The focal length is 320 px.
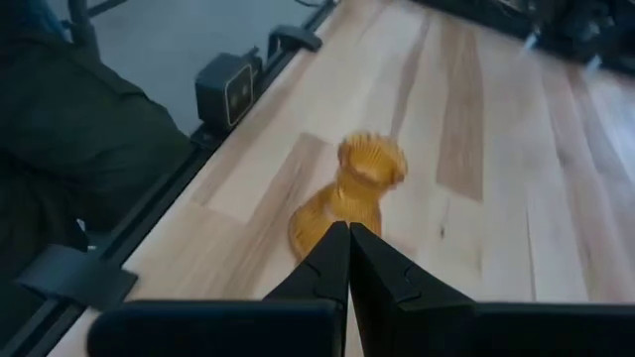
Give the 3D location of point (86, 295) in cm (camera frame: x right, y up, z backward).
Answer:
(-13.0, -6.4, -18.0)

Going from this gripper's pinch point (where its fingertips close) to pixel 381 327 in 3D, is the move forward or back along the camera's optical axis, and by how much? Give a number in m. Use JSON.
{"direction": "back", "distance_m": 0.042}

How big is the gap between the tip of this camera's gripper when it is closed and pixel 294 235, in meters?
0.123

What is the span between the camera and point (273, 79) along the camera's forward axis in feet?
1.109

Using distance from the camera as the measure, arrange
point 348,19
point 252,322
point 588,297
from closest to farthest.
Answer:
point 252,322 → point 588,297 → point 348,19

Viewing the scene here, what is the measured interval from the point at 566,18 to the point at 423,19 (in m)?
0.227

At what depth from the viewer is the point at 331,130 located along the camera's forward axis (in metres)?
0.308

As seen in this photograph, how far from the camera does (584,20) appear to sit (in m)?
0.502

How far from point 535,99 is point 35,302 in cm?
53.5

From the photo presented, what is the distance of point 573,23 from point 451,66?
25.6cm

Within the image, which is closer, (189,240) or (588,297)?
(189,240)

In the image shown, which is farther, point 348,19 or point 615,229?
point 348,19

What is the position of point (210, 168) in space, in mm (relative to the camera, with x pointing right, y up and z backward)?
(-85, 10, -254)

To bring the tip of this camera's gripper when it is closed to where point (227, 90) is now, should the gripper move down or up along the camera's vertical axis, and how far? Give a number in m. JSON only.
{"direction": "up", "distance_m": 0.087}

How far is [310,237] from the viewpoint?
0.709 feet

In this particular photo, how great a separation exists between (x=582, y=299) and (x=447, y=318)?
0.288 m

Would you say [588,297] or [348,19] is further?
[348,19]

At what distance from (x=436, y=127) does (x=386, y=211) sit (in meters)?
0.135

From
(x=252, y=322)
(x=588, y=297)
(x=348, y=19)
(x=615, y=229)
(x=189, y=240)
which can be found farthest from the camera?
(x=348, y=19)

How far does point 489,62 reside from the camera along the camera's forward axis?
465 mm

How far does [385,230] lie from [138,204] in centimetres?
17.9

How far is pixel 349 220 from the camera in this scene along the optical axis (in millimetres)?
196

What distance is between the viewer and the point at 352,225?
3.96 inches

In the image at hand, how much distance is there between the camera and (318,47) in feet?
1.291

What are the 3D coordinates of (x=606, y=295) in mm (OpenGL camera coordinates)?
(227, -90, -254)

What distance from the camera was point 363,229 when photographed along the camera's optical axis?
0.096 metres

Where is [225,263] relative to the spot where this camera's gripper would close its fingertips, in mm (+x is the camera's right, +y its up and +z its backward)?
(-71, -35, -101)
